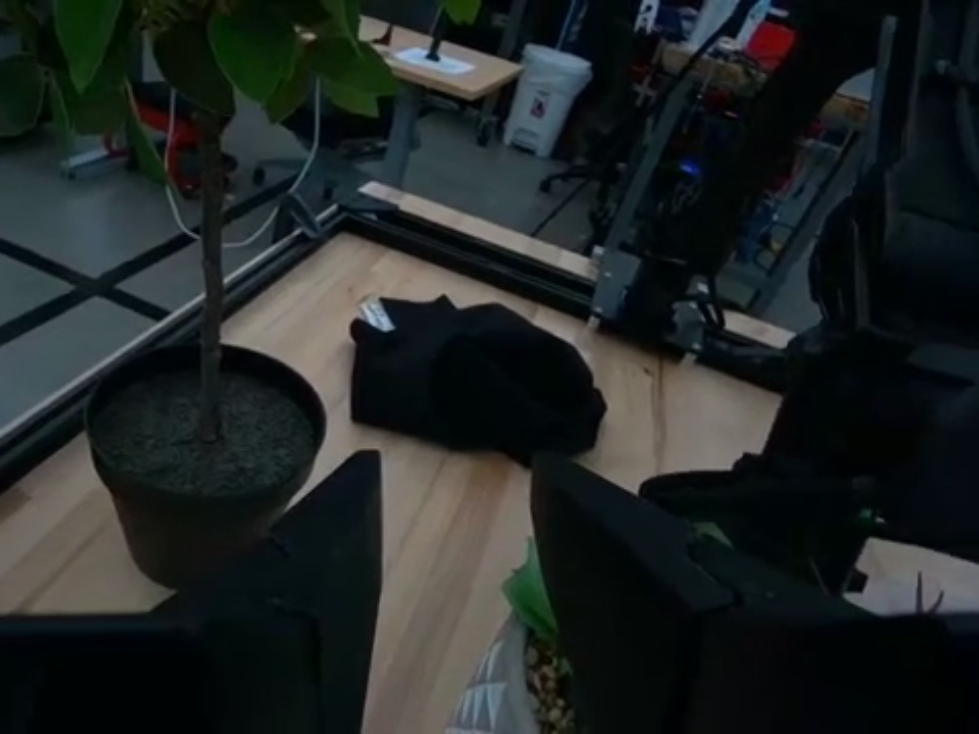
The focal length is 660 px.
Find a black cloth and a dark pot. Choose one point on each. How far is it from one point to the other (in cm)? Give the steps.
Black cloth: at (470, 380), depth ≈ 50.4 cm
Dark pot: at (188, 531), depth ≈ 31.5 cm
Difference in the image plane ≈ 16.9 cm
Depth difference = 50.4 - 31.5 = 18.9 cm
Straight-line distance = √(difference in the image plane² + depth difference²) = √(16.9² + 18.9²) = 25.4 cm
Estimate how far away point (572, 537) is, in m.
0.09
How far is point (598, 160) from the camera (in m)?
4.12
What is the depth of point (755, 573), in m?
0.06
